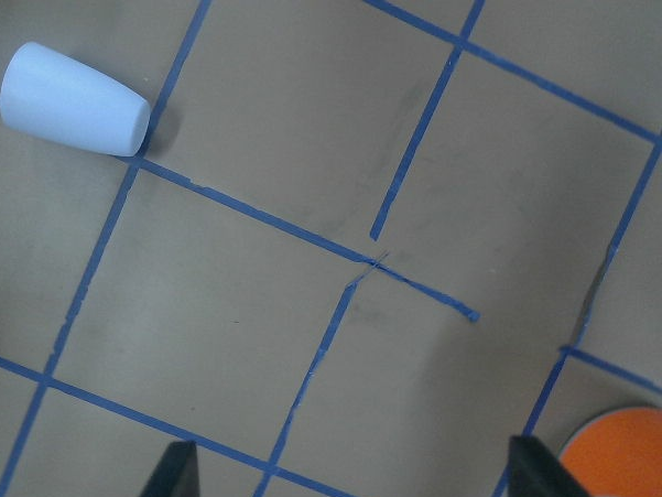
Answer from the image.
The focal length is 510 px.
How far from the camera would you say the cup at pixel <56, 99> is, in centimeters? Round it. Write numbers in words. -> Forty-three centimetres
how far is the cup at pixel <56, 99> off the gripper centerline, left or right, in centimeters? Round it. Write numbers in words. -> Left: twenty-three centimetres
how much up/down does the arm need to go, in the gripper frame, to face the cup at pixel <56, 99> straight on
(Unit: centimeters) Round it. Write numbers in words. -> Up: seventeen centimetres
